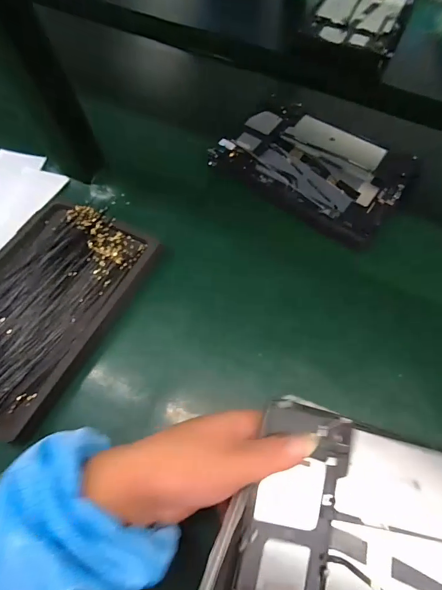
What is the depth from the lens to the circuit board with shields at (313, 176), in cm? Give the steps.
Edge pixels: (221, 138), (385, 219)
Real size across the line of sight ≈ 23.5 cm
Size in pixels = sqrt((385 - 221)^2 + (219 - 138)^2) = 183 px
Focal length ≈ 350 px
Depth = focal length * real size / size in pixels = 350 * 23.5 / 183 = 44.9 cm
